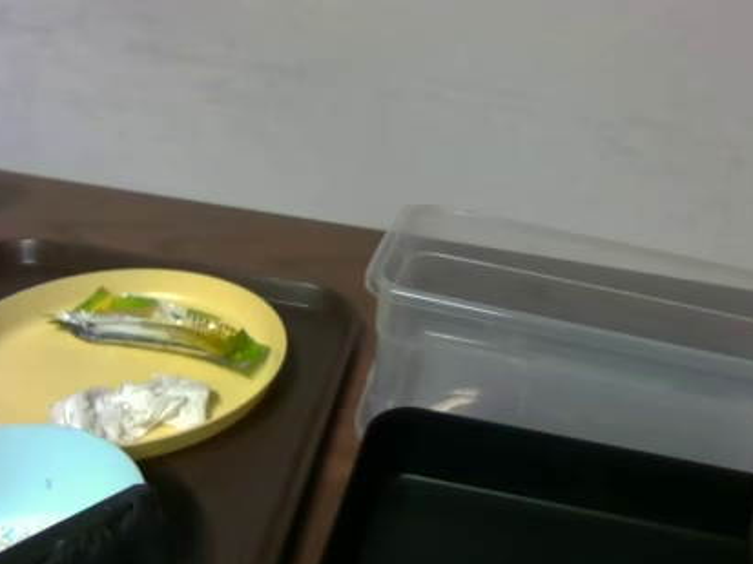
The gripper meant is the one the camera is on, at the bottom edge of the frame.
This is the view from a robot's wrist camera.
Q1. How big is the sideways gap from the hand to the black tray near (529, 541), and which way? A rough figure will do.
A1. Estimate: 40 millimeters right.

Q2. Is the plate near (13, 364) located on the left relative to the gripper in this image? Answer yes or no.
A2. Yes.

Q3. what is distance of the black tray near (529, 541) to the camera
A rough figure will do.
A3. Somewhere near 301 millimeters.

Q4. How far forward of the tool tip is the plate near (13, 364), along the tool axis? A rough figure will do.
A4. The plate near (13, 364) is 227 millimeters ahead.

